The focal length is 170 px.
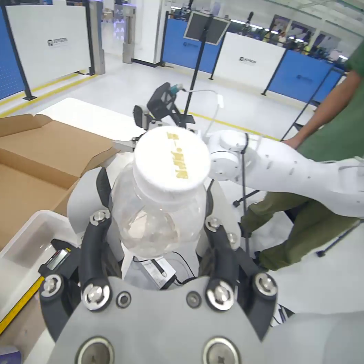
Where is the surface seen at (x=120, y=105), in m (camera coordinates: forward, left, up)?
(2.514, 0.969, 1.211)

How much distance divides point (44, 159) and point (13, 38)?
2.668 metres

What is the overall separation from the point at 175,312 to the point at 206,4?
5.770m

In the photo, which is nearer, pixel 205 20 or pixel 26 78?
pixel 205 20

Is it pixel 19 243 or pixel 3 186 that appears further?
pixel 3 186

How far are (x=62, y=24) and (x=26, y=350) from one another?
12.127 feet

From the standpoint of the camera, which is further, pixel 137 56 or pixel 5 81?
pixel 137 56

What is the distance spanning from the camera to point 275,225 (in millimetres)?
1533

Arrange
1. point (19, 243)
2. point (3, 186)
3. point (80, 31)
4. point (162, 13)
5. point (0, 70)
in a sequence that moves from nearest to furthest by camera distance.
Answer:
point (19, 243) → point (3, 186) → point (0, 70) → point (80, 31) → point (162, 13)

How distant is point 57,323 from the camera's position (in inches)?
2.09

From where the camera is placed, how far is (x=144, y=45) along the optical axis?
3842mm

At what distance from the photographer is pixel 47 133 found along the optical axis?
0.518 meters

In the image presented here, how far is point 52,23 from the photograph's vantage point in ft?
6.573

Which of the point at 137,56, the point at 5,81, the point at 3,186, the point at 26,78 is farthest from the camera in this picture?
the point at 137,56

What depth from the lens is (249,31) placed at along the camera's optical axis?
3.775 metres

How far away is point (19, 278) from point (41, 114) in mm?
574

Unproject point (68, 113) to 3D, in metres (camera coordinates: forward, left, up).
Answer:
(0.656, 0.491, 0.298)

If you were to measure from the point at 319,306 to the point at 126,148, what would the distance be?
1.618 metres

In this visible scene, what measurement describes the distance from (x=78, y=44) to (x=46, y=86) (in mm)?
985

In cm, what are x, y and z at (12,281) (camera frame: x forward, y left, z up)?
(24.9, 31.0, -18.5)

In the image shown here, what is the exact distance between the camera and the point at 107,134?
63.1 centimetres

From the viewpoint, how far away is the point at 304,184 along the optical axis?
0.368 meters

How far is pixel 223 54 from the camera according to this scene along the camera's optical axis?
4.035 m
